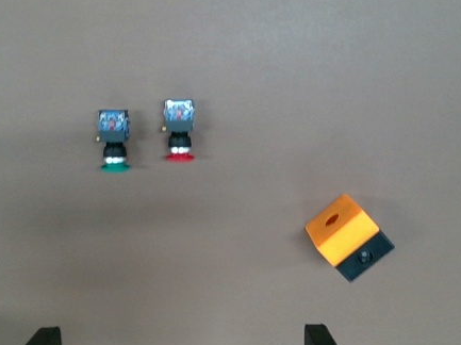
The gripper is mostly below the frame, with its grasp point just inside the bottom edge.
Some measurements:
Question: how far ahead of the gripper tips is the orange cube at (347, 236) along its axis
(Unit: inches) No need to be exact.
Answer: 13 in forward.

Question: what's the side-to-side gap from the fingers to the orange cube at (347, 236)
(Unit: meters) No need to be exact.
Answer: Just about 0.18 m right.

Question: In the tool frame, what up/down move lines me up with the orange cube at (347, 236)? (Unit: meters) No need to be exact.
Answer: Shift 0.04 m down.

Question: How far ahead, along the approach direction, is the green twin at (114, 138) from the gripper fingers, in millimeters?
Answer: 362 mm ahead.

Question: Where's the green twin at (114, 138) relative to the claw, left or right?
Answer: Left, I think.

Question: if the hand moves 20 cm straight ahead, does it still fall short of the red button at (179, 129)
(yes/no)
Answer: Yes

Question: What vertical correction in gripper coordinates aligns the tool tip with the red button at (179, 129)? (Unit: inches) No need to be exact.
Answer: It's 3 in up.

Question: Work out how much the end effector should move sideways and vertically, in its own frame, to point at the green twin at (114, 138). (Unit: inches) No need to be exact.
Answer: Move 4 in left and 3 in up.

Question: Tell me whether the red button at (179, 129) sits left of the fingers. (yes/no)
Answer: Yes

